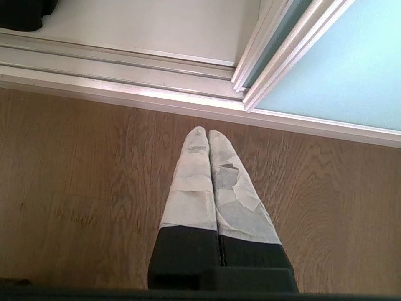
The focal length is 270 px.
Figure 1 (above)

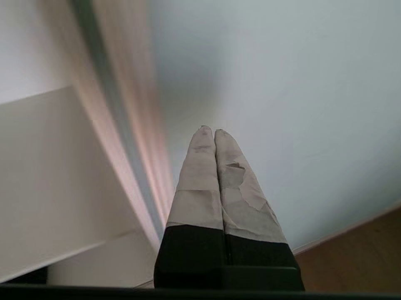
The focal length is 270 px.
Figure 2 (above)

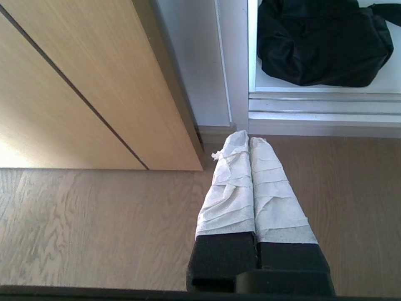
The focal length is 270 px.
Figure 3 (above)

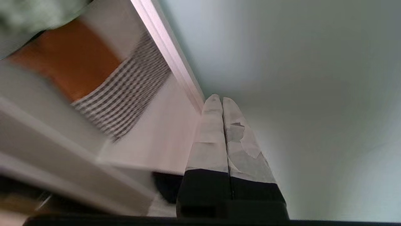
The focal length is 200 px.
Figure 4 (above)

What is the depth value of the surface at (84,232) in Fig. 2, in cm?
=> 52.4
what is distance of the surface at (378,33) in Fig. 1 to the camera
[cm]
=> 28.3
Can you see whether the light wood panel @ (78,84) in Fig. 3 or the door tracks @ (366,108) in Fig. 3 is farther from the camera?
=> door tracks
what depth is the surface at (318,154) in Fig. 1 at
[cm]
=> 68.1
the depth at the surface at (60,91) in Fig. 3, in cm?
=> 46.2
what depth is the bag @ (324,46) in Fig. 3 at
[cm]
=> 72.2
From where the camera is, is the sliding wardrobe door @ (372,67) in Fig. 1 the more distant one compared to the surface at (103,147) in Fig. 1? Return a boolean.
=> false
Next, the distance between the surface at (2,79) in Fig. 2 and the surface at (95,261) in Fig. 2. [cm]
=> 66.7
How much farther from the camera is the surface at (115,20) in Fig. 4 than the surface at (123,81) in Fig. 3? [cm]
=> 22.6
